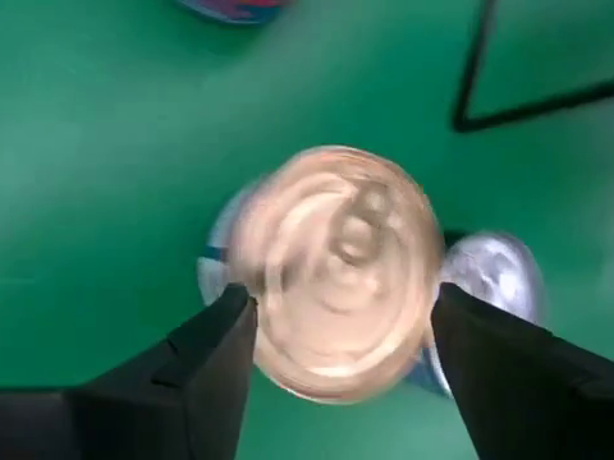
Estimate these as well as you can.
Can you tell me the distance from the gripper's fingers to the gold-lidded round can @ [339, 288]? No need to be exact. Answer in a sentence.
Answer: The distance from the fingertips to the gold-lidded round can @ [339, 288] is 25 millimetres.
